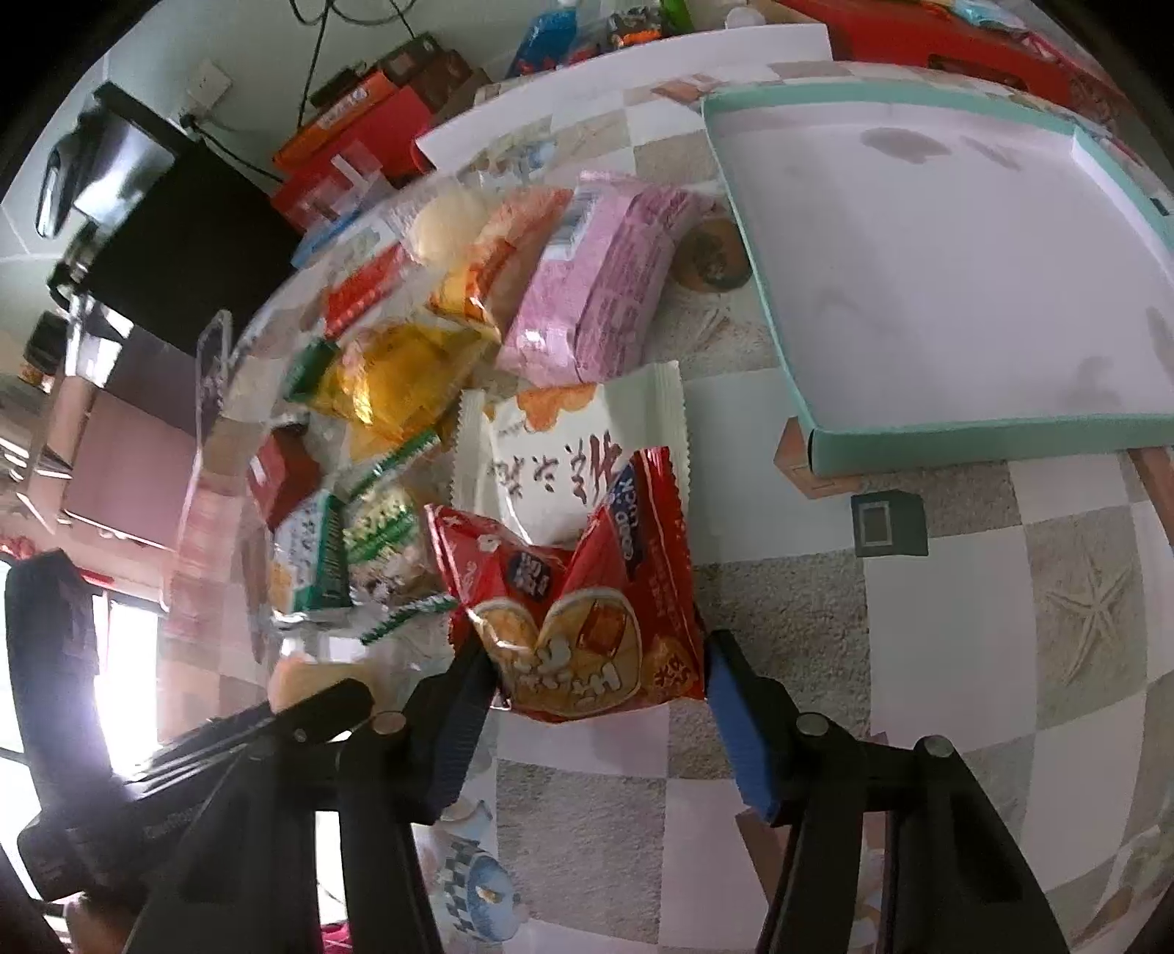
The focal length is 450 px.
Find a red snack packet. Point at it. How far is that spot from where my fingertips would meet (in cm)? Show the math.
Where the fingertips would meet: pixel (598, 642), depth ≈ 12.9 cm
Red snack packet: pixel (593, 630), depth ≈ 9.7 cm
Ahead = object depth - fingertip depth = 9.7 - 12.9 = -3.2 cm
Right of the fingertips ≈ -0.1 cm
Down from the fingertips ≈ -1.2 cm
Straight-line distance = √(ahead² + right² + down²) = √((-3.2)² + (-0.1)² + (-1.2)²) = 3.4 cm
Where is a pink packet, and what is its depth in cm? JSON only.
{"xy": [580, 326], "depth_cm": 14.7}
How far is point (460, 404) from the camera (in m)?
0.186
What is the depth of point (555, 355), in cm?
15.5
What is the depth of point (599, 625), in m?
0.097
